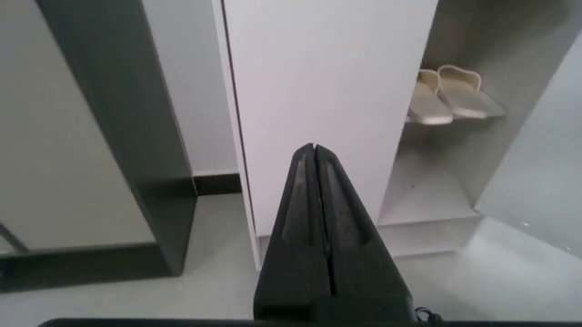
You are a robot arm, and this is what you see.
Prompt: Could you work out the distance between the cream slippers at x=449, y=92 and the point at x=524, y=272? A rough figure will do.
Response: About 17 in

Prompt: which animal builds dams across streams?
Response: beavers build dams across streams.

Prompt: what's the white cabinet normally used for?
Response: storing things

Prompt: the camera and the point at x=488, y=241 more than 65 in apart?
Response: No

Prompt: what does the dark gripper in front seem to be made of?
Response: it looks like it's made of dark plastic or metal.

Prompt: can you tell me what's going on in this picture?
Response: a dark gripper points toward a white cabinet with an open section holding a pair of pale shoes or slippers on a shelf, with a pale floor below.

